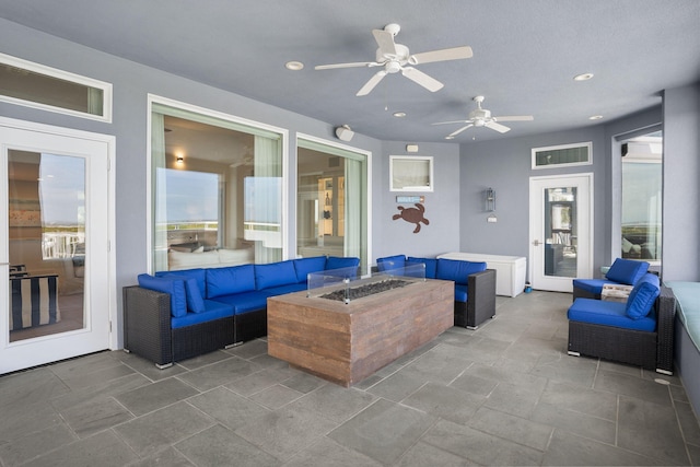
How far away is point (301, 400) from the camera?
262 centimetres

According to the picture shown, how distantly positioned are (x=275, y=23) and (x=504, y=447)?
339 cm

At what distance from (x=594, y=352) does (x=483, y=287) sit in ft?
4.41

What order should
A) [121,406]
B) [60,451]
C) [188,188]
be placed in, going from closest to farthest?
[60,451]
[121,406]
[188,188]

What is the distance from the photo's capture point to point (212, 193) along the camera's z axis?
15.0 feet

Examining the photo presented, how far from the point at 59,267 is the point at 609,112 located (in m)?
7.08

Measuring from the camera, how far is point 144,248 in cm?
383

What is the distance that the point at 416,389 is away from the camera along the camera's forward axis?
2795 mm

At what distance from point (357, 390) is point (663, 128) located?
4.87m

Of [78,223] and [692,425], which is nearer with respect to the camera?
[692,425]

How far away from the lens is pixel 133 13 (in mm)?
2891

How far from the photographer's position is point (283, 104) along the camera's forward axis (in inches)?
201

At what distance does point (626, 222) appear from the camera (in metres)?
6.16

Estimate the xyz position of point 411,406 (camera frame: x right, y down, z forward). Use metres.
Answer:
(0.42, 1.18, 2.54)

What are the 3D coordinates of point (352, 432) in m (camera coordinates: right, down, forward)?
(0.02, 1.20, 2.23)

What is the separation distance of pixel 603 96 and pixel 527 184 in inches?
94.2

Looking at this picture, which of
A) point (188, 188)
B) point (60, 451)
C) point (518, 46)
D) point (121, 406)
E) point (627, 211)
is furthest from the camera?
point (627, 211)

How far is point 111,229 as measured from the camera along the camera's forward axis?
141 inches

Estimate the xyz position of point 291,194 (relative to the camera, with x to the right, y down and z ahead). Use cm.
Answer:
(-86, -58, 548)

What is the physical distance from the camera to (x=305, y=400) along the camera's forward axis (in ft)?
8.60

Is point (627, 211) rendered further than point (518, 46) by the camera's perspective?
Yes

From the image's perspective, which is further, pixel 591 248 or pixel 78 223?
pixel 591 248

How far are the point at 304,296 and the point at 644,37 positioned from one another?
3749 millimetres
